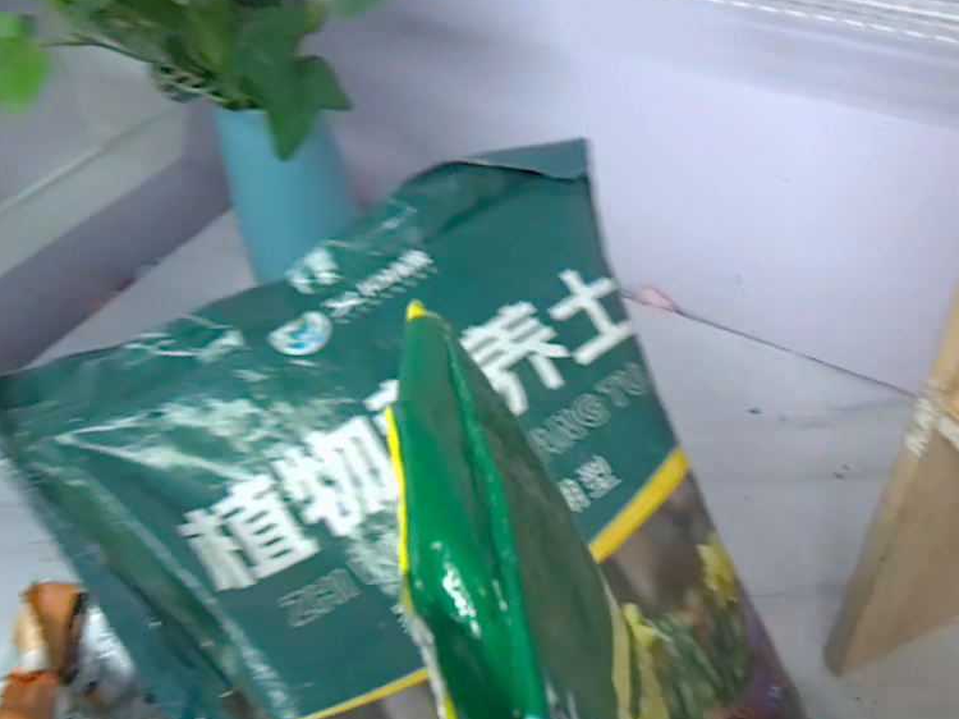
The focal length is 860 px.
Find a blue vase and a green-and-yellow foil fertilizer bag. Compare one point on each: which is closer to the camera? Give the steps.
Blue vase: at (298, 207), depth ≈ 60.0 cm
Green-and-yellow foil fertilizer bag: at (545, 672), depth ≈ 9.7 cm
Comparison: 9.7 < 60.0
Closer: green-and-yellow foil fertilizer bag
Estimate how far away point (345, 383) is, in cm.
29.4
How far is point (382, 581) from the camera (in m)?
0.292
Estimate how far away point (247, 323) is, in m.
0.298
